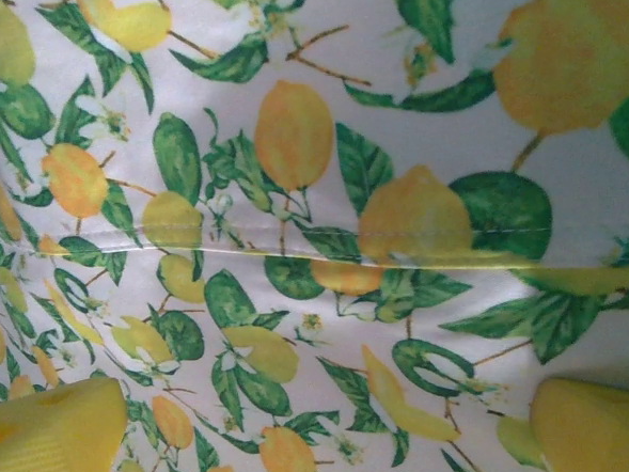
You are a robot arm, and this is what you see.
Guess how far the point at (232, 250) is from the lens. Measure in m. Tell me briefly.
Approximately 0.118m.
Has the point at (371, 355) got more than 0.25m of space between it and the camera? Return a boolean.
False
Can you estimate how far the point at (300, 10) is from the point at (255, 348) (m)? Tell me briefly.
roughly 0.092m
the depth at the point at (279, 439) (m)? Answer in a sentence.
It's about 0.134m away.
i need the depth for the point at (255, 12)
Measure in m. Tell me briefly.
Roughly 0.091m from the viewpoint.
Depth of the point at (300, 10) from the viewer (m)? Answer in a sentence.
The depth is 0.086m.
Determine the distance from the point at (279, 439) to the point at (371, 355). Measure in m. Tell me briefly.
About 0.052m apart.
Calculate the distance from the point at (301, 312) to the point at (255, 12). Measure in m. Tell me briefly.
roughly 0.073m
